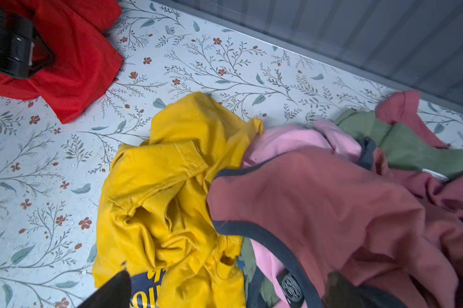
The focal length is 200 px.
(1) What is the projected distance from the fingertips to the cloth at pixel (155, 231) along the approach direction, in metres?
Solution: About 0.107 m.
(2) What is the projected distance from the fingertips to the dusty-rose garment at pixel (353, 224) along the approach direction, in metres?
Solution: About 0.106 m.
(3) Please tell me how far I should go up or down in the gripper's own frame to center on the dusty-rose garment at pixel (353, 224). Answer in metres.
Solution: 0.062 m down.
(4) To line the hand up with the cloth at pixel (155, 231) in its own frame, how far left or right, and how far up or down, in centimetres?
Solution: 8.1 cm left; 6.8 cm down.
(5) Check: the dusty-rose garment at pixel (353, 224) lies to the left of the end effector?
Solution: No.
